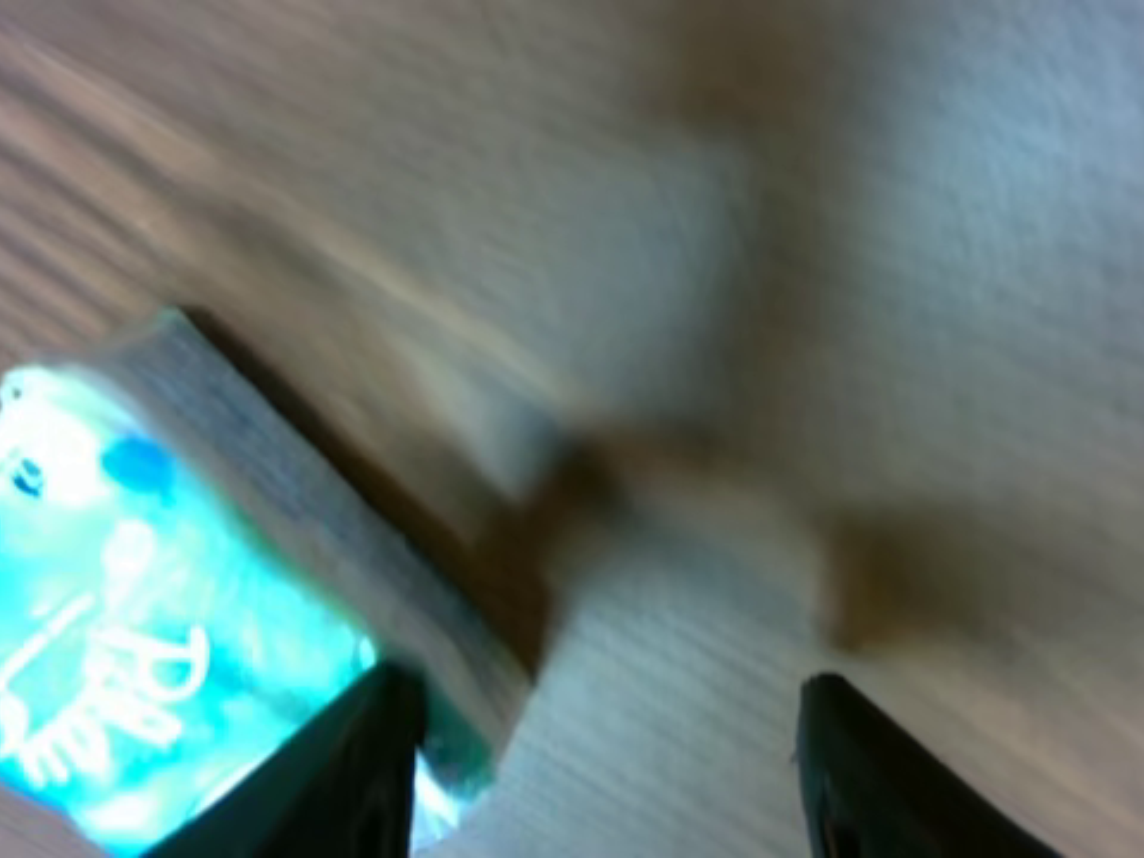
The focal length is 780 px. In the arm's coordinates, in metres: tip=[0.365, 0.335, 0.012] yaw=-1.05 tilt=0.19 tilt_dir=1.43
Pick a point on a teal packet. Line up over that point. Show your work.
Teal packet: at (117, 642)
Spot straight below the gripper: (642, 641)
Gap right in the image ~ -0.059 m
Gap up in the image ~ 0.010 m
Image right, in the arm's axes = (cos(yaw), sin(yaw)) = (cos(-1.05), sin(-1.05)) = (0.498, -0.867)
Image up, in the arm's axes = (-sin(yaw), cos(yaw)) = (0.867, 0.498)
Move = gap right * image right + gap up * image up = -0.059 * (0.498, -0.867) + 0.010 * (0.867, 0.498) = (-0.021, 0.056) m
Goal = tip + move = (0.365, 0.335) + (-0.021, 0.056) = (0.344, 0.391) m
Length of the move = sqrt((-0.021)**2 + 0.056**2) = 0.060 m
Lined up to begin with (within 0.02 m)? 0.060 >= 0.02, so no
